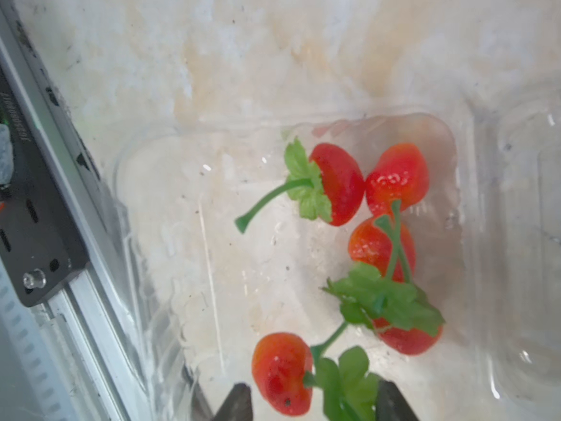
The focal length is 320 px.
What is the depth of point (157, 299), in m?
0.180
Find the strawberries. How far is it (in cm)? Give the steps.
Pixel: (337, 183)
Endpoints: (323, 186), (362, 174)
Size in the image = sqrt((362 - 323)^2 + (186 - 174)^2) = 41 px
True size ≈ 1.5 cm
Depth = focal length * true size / size in the image = 320 * 1.5 / 41 = 11.7 cm
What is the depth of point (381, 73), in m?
0.121
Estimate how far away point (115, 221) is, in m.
0.184
